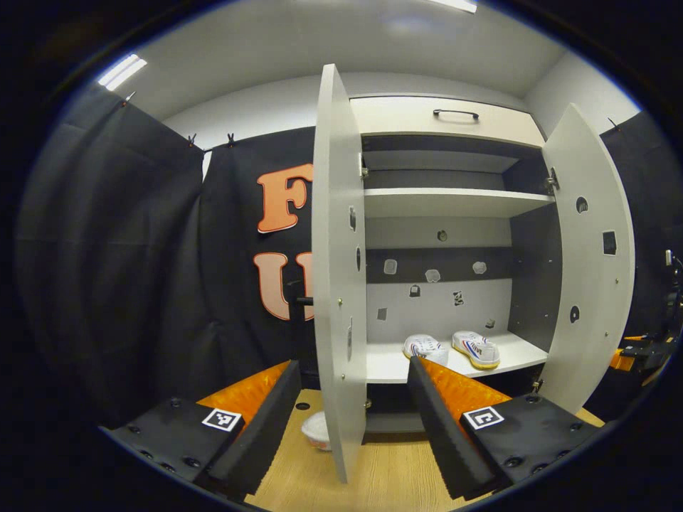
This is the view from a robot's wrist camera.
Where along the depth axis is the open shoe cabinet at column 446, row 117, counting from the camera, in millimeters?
Estimated at 436 mm.
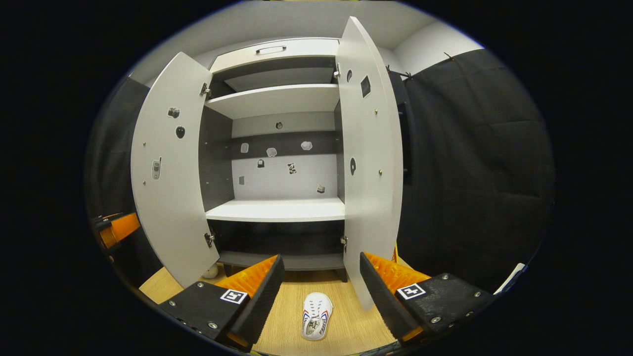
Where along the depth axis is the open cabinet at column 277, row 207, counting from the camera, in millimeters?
Estimated at 556 mm.
